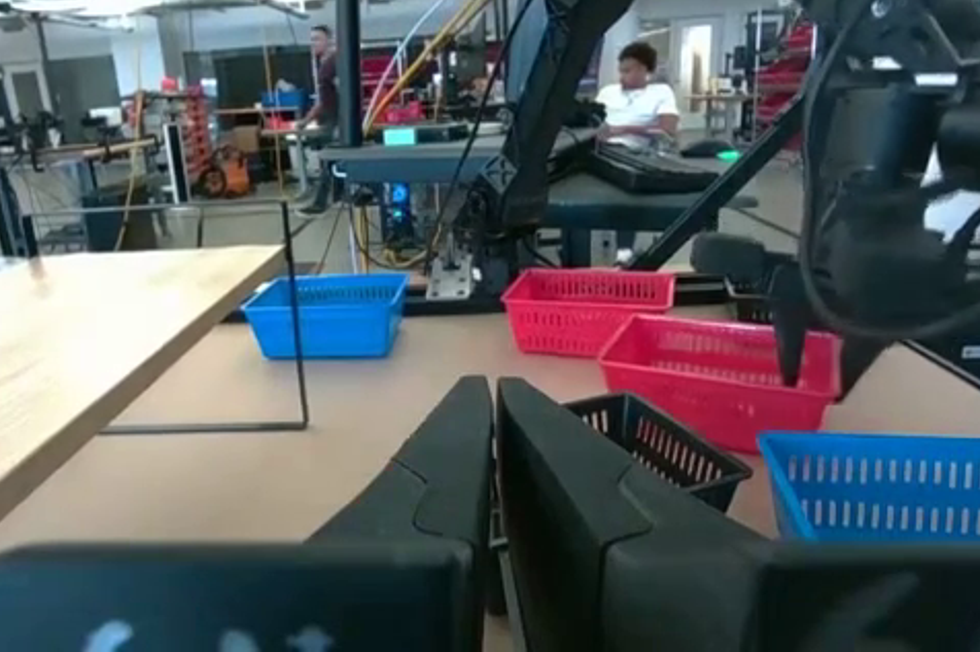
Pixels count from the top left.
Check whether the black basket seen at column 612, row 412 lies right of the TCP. Yep
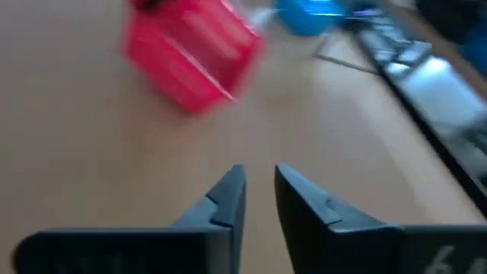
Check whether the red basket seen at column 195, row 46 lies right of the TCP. Nope
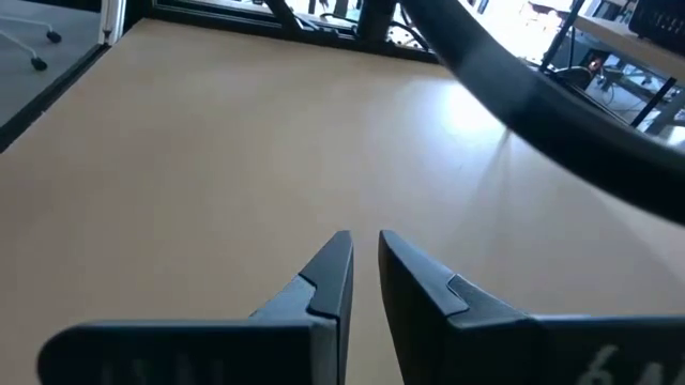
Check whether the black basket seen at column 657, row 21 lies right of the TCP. Yep
